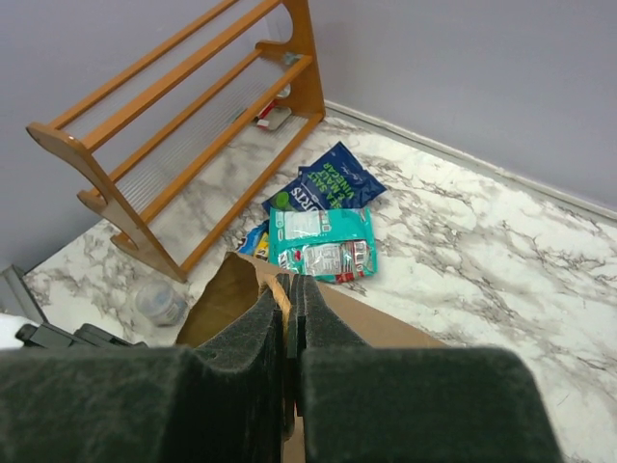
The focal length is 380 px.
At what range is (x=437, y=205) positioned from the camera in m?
0.661

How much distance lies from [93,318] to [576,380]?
0.718 m

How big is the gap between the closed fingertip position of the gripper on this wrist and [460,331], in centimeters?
44.0

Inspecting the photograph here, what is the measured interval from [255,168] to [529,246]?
53.0cm

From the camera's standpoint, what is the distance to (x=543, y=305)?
519 mm

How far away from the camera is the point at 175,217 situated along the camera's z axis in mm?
755

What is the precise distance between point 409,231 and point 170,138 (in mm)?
441

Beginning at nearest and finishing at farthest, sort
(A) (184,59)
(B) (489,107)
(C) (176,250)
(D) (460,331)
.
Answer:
(D) (460,331) < (A) (184,59) < (B) (489,107) < (C) (176,250)

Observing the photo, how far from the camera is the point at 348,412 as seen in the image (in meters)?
0.031

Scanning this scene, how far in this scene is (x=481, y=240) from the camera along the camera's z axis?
60.1 cm

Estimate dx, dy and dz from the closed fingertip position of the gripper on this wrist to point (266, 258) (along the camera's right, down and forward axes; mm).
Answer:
(-63, 23, 460)

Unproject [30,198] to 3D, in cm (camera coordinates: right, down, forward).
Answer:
(-53.5, -6.7, 71.7)

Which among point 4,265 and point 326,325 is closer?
point 326,325

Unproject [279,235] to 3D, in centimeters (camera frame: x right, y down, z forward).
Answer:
(-5.0, 0.4, 61.7)

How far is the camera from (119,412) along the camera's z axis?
30 mm

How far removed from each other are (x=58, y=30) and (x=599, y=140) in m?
0.866

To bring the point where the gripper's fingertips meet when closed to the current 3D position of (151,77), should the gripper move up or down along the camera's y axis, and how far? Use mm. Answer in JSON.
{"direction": "up", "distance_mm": 239}

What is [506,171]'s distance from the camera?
0.682 metres

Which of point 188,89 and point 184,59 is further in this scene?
point 188,89

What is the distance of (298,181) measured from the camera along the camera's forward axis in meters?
0.672

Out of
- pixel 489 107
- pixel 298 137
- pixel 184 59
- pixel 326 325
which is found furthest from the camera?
pixel 298 137

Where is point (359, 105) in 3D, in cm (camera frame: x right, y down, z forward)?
(11.0, -28.8, 85.4)

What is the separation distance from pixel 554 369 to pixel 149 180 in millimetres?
645

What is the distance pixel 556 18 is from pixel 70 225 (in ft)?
3.028

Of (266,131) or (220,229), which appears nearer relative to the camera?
(220,229)

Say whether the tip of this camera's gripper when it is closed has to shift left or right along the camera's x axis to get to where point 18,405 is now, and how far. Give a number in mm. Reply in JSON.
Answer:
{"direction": "left", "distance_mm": 17}

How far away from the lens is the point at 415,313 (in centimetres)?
54.5
